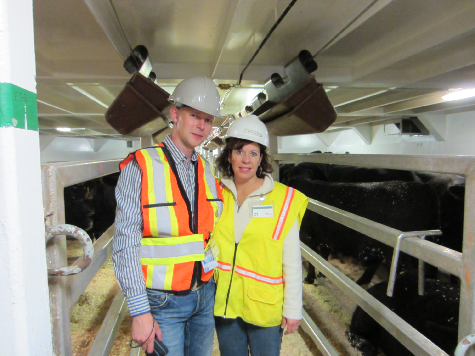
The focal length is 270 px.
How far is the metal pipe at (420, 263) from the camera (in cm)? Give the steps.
Edge pixels: (411, 231), (391, 297)
Physical span ~ 27.7 cm
Span in pixels = sqrt((411 - 391)**2 + (297 - 231)**2) = 69 px
Depth = focal length * physical span / span in pixels = 270 * 27.7 / 69 = 108.4 cm
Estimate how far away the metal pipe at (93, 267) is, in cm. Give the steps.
Edge pixels: (114, 224), (71, 307)
Physical span ~ 37.8 cm
Span in pixels = sqrt((114 - 71)**2 + (307 - 224)**2) = 93 px
Depth = focal length * physical span / span in pixels = 270 * 37.8 / 93 = 109.7 cm
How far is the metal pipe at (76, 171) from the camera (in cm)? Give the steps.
Edge pixels: (45, 175), (118, 171)
Physical span ~ 27.4 cm
Span in pixels = sqrt((118 - 45)**2 + (175 - 171)**2) = 73 px
Depth = focal length * physical span / span in pixels = 270 * 27.4 / 73 = 101.3 cm
